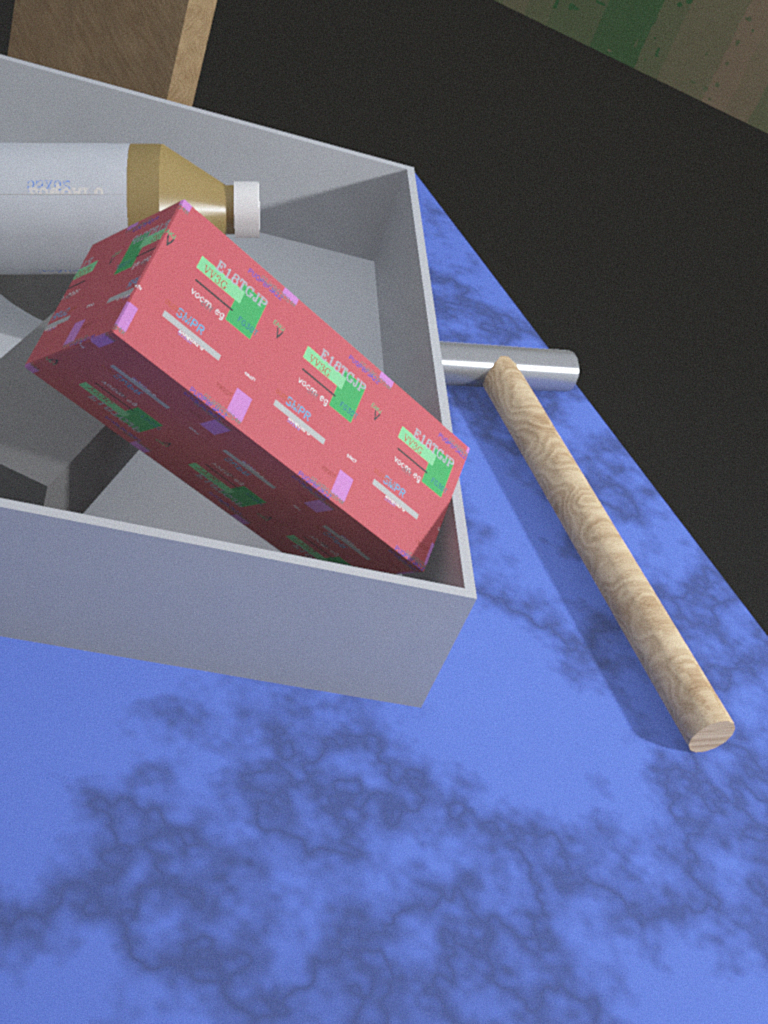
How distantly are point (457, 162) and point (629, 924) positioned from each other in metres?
2.751

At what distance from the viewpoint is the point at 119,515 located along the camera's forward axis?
25.42 inches

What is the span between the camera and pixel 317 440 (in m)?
0.568

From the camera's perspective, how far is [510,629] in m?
0.678

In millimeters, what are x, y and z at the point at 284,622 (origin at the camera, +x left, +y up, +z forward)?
(43, -48, 575)

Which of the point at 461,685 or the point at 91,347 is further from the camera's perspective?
the point at 461,685

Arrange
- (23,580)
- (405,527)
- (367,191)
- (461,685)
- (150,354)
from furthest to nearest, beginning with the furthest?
1. (367,191)
2. (461,685)
3. (405,527)
4. (23,580)
5. (150,354)

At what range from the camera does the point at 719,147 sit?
12.308 ft

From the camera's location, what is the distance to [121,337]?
508mm

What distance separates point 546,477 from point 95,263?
30.3 cm

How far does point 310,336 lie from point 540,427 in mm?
245

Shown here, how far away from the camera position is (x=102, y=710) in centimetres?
55.9

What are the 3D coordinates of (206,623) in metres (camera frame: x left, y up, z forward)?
(0.077, -0.048, 0.573)

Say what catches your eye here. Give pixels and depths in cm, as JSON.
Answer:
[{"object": "bottle", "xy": [101, 199], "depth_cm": 67.3}, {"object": "box", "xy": [249, 396], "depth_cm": 54.6}]

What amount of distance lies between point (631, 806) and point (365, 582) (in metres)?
0.171

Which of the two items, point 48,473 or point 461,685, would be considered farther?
point 461,685

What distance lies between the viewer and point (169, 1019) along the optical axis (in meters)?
0.468

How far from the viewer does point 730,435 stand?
2579mm
